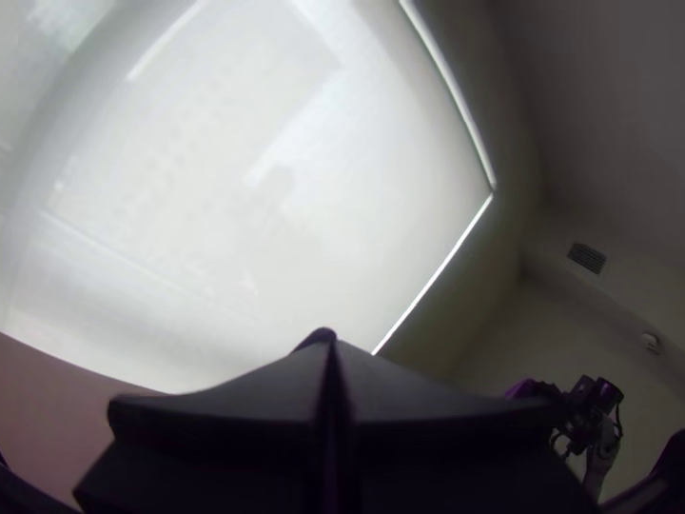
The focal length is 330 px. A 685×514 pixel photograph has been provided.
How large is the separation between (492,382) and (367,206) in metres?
1.546

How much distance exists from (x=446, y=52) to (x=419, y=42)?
0.122 meters

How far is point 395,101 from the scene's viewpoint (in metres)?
0.879

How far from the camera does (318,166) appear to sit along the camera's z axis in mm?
835

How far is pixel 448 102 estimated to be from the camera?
0.997m

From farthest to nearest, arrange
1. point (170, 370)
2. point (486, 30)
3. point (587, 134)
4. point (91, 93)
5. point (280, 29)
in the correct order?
point (587, 134)
point (486, 30)
point (170, 370)
point (280, 29)
point (91, 93)

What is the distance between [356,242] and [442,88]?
23.51 inches

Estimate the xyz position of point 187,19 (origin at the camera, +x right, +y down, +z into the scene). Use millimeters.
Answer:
(-309, -490, 486)

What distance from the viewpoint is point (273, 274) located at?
897 mm

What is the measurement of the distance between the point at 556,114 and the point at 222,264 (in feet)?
4.888

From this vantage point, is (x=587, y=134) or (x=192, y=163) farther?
(x=587, y=134)

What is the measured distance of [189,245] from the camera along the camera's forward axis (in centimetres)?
71.5

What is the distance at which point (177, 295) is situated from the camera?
0.741m

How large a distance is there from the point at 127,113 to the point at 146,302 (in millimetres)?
443

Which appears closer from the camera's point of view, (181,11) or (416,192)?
(181,11)

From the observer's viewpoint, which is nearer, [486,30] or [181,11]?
[181,11]

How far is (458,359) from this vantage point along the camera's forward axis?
196.6cm

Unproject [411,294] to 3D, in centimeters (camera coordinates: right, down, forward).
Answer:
(28.5, 15.4, 133.1)

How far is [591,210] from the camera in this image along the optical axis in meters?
1.473

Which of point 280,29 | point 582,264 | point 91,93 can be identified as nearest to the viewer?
point 91,93

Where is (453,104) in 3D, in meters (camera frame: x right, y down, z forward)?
(0.389, -0.532, 1.012)

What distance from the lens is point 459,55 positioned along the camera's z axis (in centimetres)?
91.7

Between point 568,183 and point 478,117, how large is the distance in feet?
2.691
